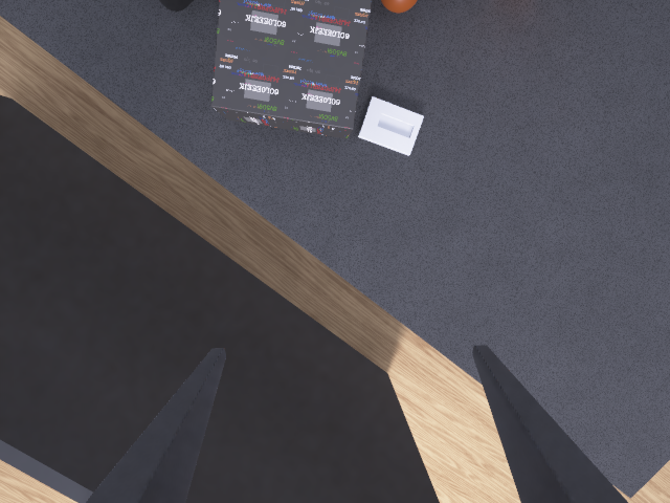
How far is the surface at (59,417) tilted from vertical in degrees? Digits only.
0
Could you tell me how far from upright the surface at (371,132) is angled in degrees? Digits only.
89
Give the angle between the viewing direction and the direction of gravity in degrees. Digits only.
11
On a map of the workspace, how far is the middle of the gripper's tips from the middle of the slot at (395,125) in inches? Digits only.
6
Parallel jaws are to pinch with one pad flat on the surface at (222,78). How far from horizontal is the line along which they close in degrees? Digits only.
90
